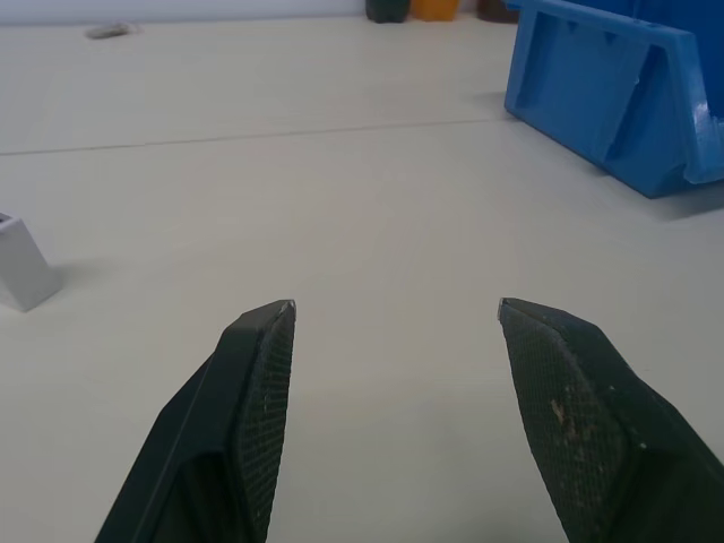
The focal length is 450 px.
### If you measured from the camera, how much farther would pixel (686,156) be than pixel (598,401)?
About 199 mm further away.

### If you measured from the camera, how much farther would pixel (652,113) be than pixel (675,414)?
About 216 mm further away.

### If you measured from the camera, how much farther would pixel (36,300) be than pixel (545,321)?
About 123 mm further away.

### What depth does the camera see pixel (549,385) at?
I'd say 78 mm.

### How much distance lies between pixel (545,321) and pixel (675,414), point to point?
Around 25 mm.

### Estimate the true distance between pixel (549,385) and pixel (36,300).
I'd say 223 mm.

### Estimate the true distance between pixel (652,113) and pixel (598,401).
Roughly 287 mm in a straight line.

